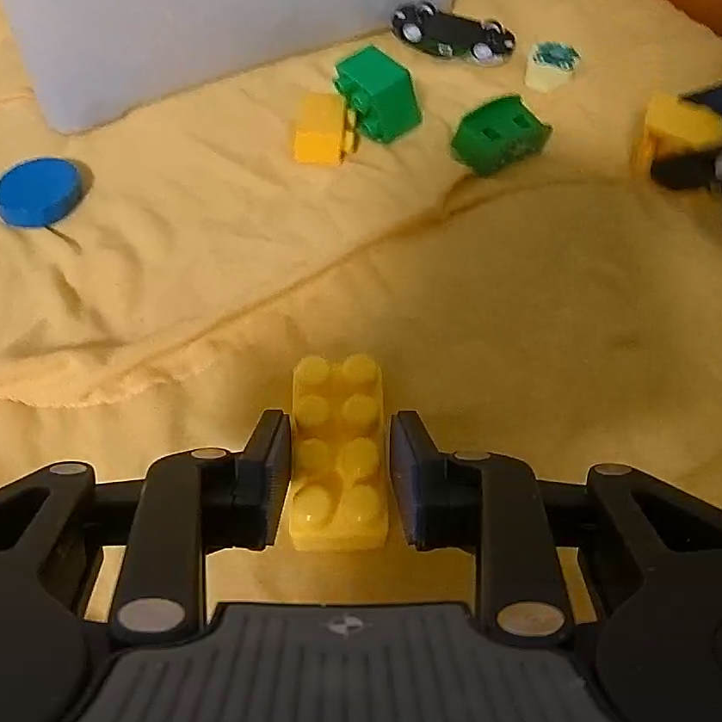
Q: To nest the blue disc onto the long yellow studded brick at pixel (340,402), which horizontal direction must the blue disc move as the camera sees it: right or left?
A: right
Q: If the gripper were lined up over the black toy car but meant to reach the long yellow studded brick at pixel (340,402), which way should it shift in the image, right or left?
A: left
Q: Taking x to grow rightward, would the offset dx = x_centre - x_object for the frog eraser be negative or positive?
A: negative
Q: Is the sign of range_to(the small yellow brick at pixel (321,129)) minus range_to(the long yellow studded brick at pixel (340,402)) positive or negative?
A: positive
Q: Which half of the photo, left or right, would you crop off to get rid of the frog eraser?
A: right
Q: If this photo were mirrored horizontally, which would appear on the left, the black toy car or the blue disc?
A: the black toy car
